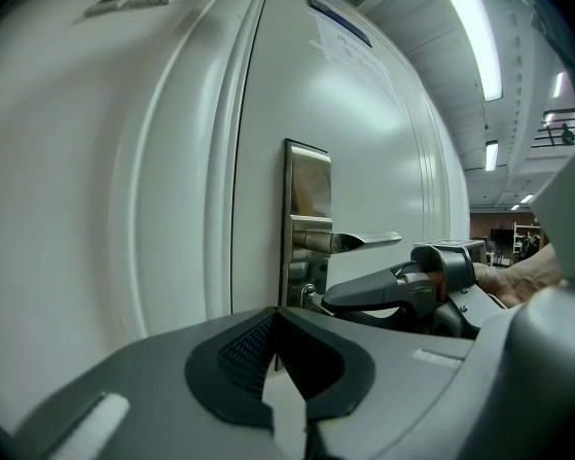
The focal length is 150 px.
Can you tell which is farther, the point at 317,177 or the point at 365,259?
the point at 365,259

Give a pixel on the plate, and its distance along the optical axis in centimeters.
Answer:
[306,195], 19.1 centimeters

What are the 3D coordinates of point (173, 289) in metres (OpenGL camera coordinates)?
(-0.103, -0.054, -0.114)

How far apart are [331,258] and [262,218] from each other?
0.121 m

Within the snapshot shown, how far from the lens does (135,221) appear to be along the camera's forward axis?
0.092 metres

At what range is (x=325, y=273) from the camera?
20.8cm

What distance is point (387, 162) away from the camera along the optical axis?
11.88 inches

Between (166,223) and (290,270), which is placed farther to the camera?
(290,270)

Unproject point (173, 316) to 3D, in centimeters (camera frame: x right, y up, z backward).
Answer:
(-10.7, -8.2, -11.2)

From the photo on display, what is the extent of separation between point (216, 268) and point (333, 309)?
12.7cm

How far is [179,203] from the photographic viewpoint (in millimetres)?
118

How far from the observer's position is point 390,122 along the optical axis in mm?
324

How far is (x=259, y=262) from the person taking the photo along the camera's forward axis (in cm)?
17.2

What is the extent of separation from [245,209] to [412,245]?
457 mm

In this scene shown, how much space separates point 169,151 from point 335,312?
0.728 ft

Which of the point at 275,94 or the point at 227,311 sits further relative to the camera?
the point at 275,94

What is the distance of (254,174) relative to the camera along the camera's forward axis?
0.549 feet

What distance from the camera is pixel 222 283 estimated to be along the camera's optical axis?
0.150m
